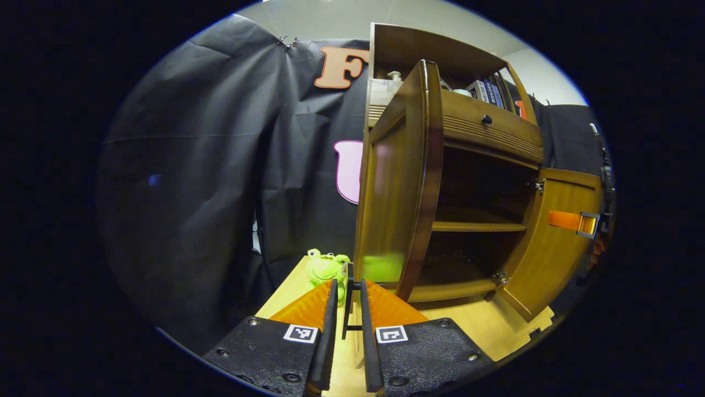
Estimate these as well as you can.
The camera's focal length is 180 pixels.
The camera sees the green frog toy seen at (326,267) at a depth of 20 inches.
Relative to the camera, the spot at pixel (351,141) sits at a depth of 29 inches.
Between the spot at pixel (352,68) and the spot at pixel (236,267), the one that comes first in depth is the spot at pixel (236,267).
